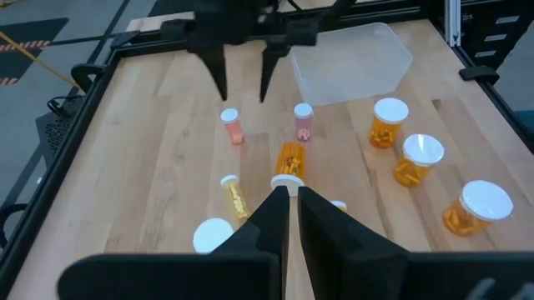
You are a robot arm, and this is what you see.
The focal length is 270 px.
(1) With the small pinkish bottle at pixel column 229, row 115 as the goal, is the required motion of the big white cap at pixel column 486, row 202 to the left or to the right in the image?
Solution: Left
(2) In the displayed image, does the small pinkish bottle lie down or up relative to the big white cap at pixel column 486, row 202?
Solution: Up
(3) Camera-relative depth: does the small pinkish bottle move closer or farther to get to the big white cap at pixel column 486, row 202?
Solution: Closer
